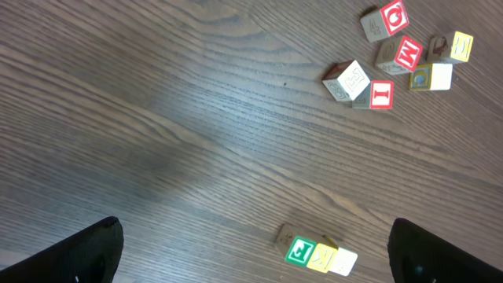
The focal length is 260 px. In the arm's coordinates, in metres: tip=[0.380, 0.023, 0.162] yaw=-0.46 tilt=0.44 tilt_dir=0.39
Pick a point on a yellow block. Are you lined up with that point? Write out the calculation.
Yellow block: pixel (324, 254)
Where the gripper would land: (200, 154)
Error right in the image ≈ 0.130 m
Error up in the image ≈ -0.112 m
Image right, in the arm's axes = (cos(yaw), sin(yaw)) = (cos(-0.46), sin(-0.46)) = (0.896, -0.444)
Image up, in the arm's axes = (-sin(yaw), cos(yaw)) = (0.444, 0.896)
Move = error right · image right + error up · image up = 0.130 · (0.896, -0.444) + (-0.112) · (0.444, 0.896) = (0.067, -0.158) m
New position = tip + move = (0.380, 0.023) + (0.067, -0.158) = (0.447, -0.135) m
Length of the move = √(0.067² + (-0.158)²) = 0.172 m
Lined up (within 0.02 m)? 0.172 ≥ 0.02, so no
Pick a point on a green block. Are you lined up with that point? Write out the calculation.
Green block: pixel (302, 246)
Where the gripper would land: (200, 154)
Error right in the image ≈ 0.103 m
Error up in the image ≈ -0.098 m
Image right, in the arm's axes = (cos(yaw), sin(yaw)) = (cos(-0.46), sin(-0.46)) = (0.896, -0.444)
Image up, in the arm's axes = (-sin(yaw), cos(yaw)) = (0.444, 0.896)
Move = error right · image right + error up · image up = 0.103 · (0.896, -0.444) + (-0.098) · (0.444, 0.896) = (0.049, -0.134) m
New position = tip + move = (0.380, 0.023) + (0.049, -0.134) = (0.429, -0.111) m
Length of the move = √(0.049² + (-0.134)²) = 0.143 m
Lined up (within 0.02 m)? 0.143 ≥ 0.02, so no
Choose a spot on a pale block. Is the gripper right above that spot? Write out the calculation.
Pale block: pixel (449, 50)
Where the gripper would land: (200, 154)
Error right in the image ≈ 0.284 m
Error up in the image ≈ 0.117 m
Image right, in the arm's axes = (cos(yaw), sin(yaw)) = (cos(-0.46), sin(-0.46)) = (0.896, -0.444)
Image up, in the arm's axes = (-sin(yaw), cos(yaw)) = (0.444, 0.896)
Move = error right · image right + error up · image up = 0.284 · (0.896, -0.444) + 0.117 · (0.444, 0.896) = (0.306, -0.021) m
New position = tip + move = (0.380, 0.023) + (0.306, -0.021) = (0.686, 0.002) m
Length of the move = √(0.306² + (-0.021)²) = 0.307 m
Lined up (within 0.02 m)? 0.307 ≥ 0.02, so no
